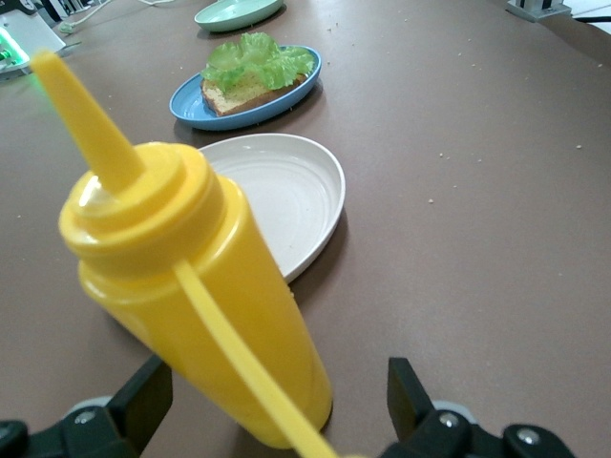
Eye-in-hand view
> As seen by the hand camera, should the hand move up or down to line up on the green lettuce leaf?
up
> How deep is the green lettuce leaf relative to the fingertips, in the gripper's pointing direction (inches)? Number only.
13.2
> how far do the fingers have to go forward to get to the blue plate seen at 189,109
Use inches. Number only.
13.4
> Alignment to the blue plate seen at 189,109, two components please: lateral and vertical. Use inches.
left: 5.5, up: 7.1
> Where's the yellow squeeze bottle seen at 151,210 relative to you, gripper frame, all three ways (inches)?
left: 0.9, up: 2.9, back: 3.1
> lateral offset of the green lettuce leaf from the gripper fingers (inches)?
left: 1.9
